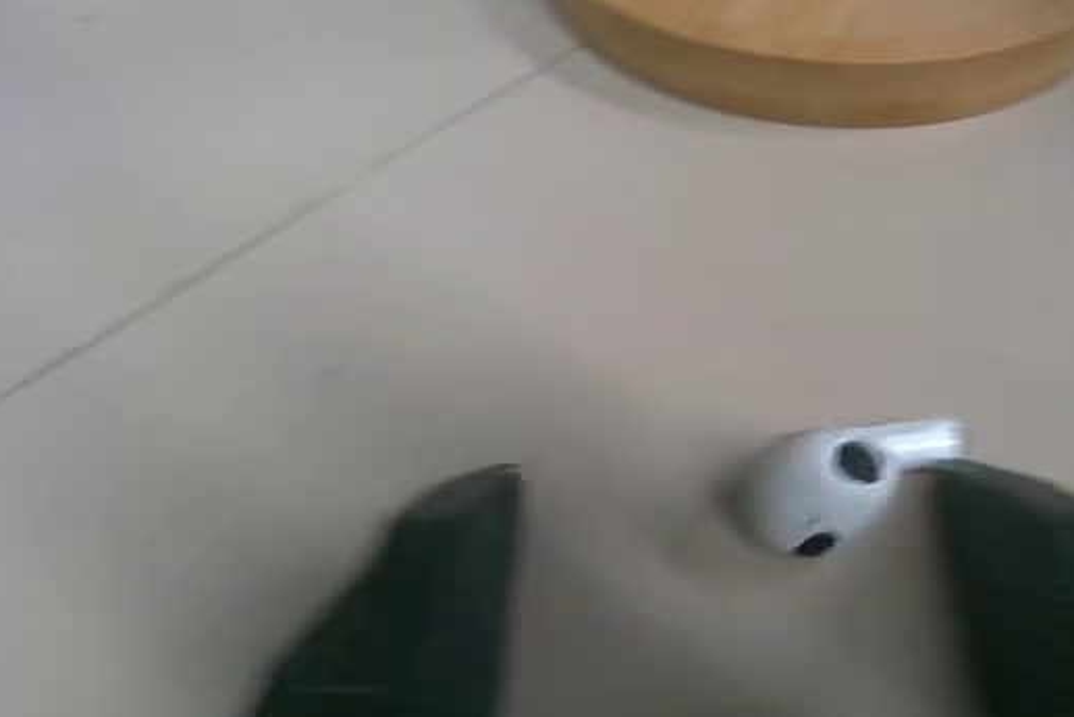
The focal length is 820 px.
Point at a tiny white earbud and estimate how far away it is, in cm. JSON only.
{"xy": [834, 487], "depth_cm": 9.4}
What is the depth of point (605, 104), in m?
0.168
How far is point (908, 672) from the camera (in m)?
0.092
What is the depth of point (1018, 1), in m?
0.165
